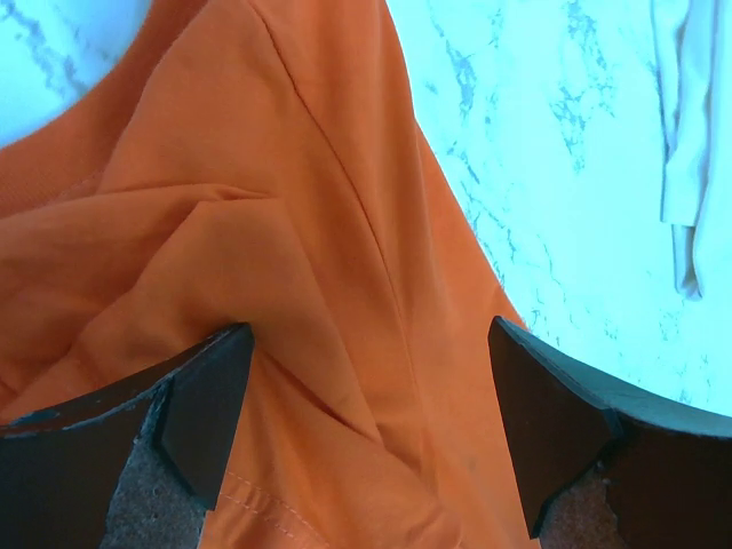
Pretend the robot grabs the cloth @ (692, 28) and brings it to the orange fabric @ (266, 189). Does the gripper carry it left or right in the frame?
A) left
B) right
A
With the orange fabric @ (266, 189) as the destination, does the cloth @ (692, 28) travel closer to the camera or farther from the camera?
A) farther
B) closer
B
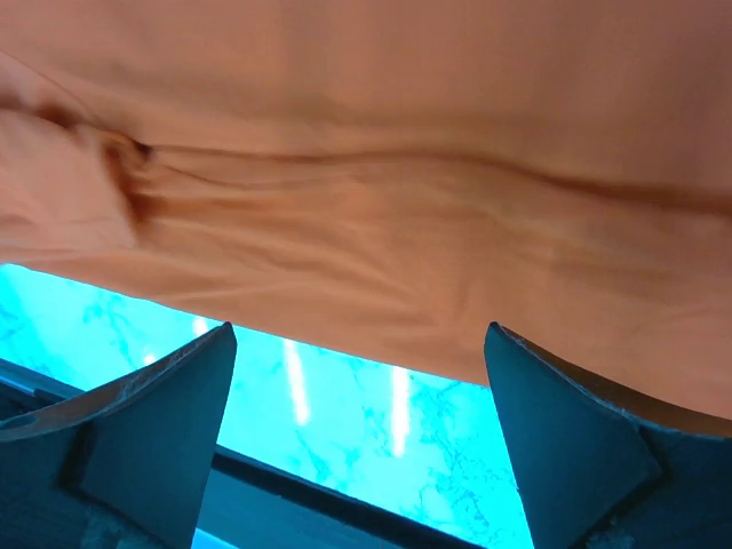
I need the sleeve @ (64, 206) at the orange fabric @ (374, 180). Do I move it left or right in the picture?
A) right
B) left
A
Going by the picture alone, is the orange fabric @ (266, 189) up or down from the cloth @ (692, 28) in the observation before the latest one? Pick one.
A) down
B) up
A
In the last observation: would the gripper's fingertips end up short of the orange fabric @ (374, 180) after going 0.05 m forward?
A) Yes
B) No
A
